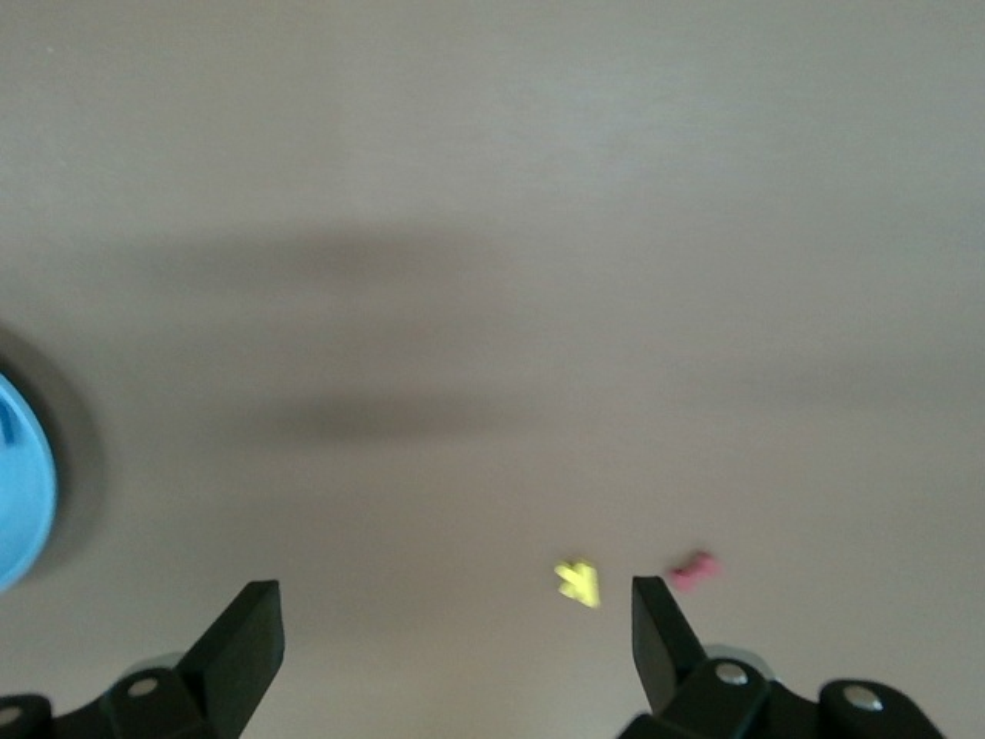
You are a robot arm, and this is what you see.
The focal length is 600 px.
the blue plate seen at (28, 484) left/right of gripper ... left
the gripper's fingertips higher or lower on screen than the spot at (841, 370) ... lower
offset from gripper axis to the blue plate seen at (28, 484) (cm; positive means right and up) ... -28.2, -3.5
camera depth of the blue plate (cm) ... 37.2
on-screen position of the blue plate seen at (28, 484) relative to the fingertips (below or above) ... above
